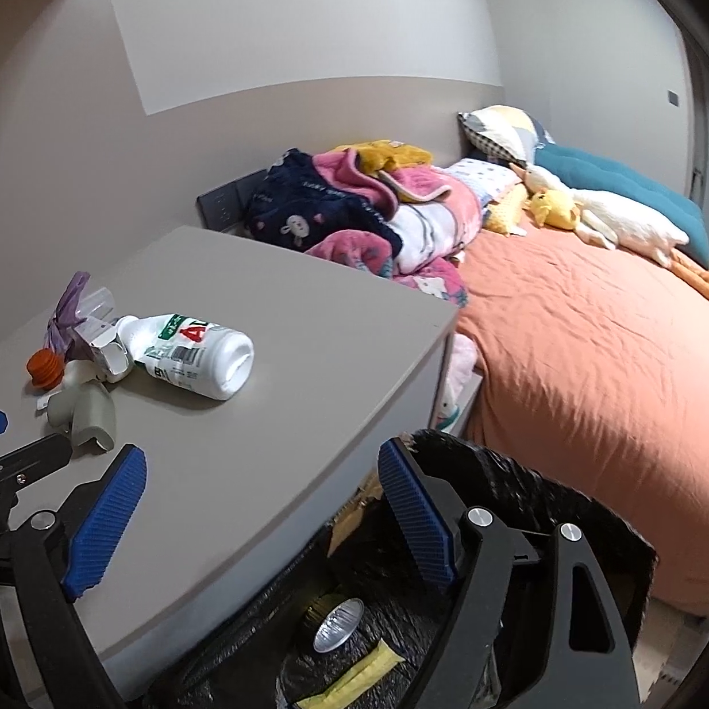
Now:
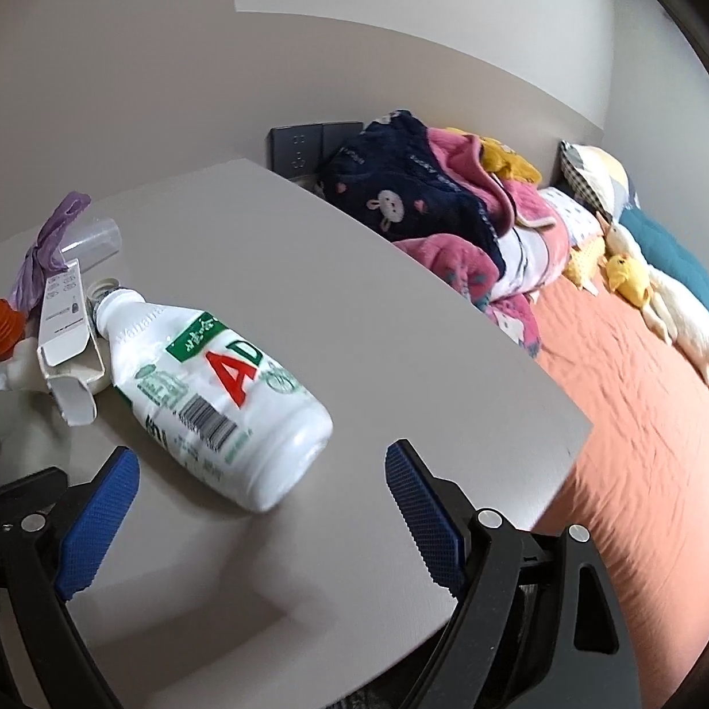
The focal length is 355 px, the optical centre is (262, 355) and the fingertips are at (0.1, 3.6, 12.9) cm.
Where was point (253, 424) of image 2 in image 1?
[206, 344]
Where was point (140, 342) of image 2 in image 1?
[143, 337]
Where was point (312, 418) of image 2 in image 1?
[234, 334]
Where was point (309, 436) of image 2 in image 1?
[234, 342]
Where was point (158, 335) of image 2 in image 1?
[152, 331]
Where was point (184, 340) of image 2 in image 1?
[167, 330]
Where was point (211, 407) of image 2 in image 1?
[185, 347]
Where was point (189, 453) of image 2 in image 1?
[179, 373]
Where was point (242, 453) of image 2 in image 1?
[202, 358]
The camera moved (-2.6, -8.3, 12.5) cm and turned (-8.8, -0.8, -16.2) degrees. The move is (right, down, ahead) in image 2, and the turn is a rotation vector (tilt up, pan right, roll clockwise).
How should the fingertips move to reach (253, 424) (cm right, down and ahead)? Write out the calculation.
Match in image 1: (206, 344)
Lens distortion: small
Without the rotation = (206, 344) rotated by (8.8, 0.8, 16.2) degrees = (223, 275)
Parallax in y = 275 - 424 = -149 px
Pixels from centre = 275 - 355 = -80 px
Depth = (focal length * move down - pixels from centre * move ahead) / parallax = (355 * (-8.3) - (-80) * 12.5) / (-149) = (-2946.5 - (-1000)) / (-149) = -1946.5 / (-149) = 13.1 cm
Right of the camera = (x - centre x) * depth / focal length = (253 - 262) * 13.1 / 355 = -0.3 cm
Down from the camera = (y - centre y) * depth / focal length = (424 - 355) * 13.1 / 355 = 2.5 cm
Offset = (right, down, depth) - fingertips = (-0.3, 2.5, 13.1) - (0.1, 3.6, 12.9) = (-0.4, -1.1, 0.2) cm
Between the fingers? yes
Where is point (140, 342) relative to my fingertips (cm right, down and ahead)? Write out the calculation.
Match in image 1: (143, 337)
Lens distortion: small
Without the rotation = (143, 337) rotated by (8.8, 0.8, 16.2) degrees = (163, 250)
Parallax in y = 250 - 342 = -92 px
Pixels from centre = 250 - 355 = -105 px
Depth = (focal length * move down - pixels from centre * move ahead) / parallax = (355 * (-8.3) - (-105) * 12.5) / (-92) = (-2946.5 - (-1312.5)) / (-92) = -1634 / (-92) = 17.8 cm
Right of the camera ~ -6.4 cm
Down from the camera ~ -0.7 cm
Offset = (right, down, depth) - fingertips = (-6.4, -0.7, 17.8) - (0.1, 3.6, 12.9) = (-6.5, -4.3, 4.9) cm
Between the fingers? no
